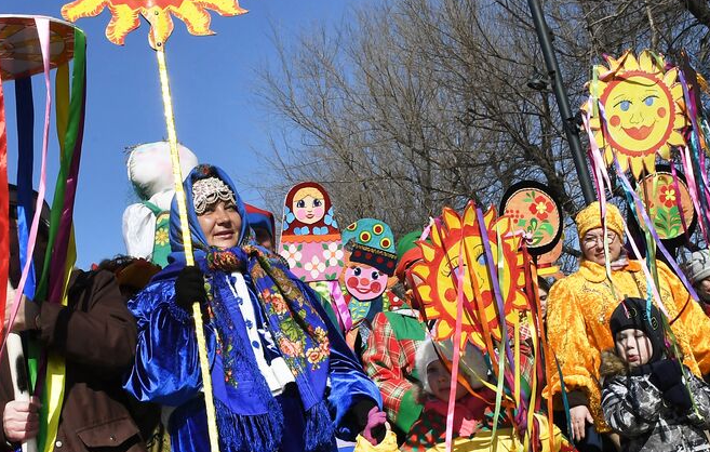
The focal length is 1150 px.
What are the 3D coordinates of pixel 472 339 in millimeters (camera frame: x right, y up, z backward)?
(427, -411, -4176)

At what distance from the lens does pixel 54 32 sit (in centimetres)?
371

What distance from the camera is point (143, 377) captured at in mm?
3572

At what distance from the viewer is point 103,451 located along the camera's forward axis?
349 cm

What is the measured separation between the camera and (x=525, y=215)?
715 centimetres

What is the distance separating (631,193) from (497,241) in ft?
4.73

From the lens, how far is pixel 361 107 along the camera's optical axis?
2197 cm

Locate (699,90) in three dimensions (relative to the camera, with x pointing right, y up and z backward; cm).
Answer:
(204, 80, -693)

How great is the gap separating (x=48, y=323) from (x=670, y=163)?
3996 millimetres

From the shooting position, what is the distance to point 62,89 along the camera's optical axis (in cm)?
377

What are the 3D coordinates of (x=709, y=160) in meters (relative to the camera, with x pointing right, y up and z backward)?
(1.92, 0.35, -6.33)

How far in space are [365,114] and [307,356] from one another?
18.3 metres

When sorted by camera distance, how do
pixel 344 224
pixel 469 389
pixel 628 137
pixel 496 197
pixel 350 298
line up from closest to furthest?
pixel 469 389 < pixel 628 137 < pixel 350 298 < pixel 496 197 < pixel 344 224

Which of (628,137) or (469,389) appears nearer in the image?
(469,389)

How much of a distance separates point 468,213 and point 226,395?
122 centimetres

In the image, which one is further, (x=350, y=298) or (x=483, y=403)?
(x=350, y=298)

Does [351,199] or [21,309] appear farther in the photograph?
[351,199]

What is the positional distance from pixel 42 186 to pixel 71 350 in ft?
1.80

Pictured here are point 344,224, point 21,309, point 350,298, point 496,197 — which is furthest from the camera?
point 344,224

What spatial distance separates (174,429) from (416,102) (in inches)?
688

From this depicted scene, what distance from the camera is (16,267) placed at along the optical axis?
3.59 meters

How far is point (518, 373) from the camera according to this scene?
13.2 feet

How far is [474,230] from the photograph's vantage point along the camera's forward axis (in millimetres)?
4276
